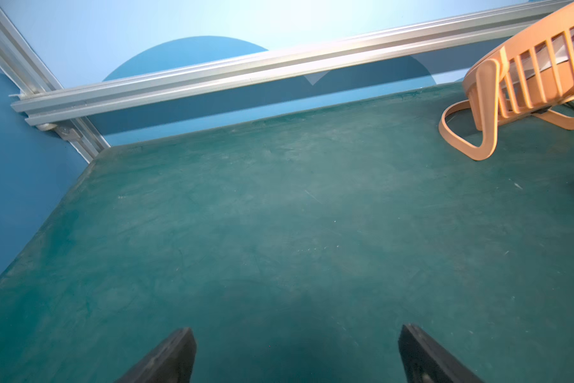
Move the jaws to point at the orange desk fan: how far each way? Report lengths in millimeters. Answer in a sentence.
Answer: The lateral and vertical move bringing the gripper in line with the orange desk fan is 224 millimetres to the right and 99 millimetres up.
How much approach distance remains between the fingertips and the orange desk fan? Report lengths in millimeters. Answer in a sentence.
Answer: In the gripper's forward direction, the gap from the tips to the orange desk fan measures 161 millimetres.
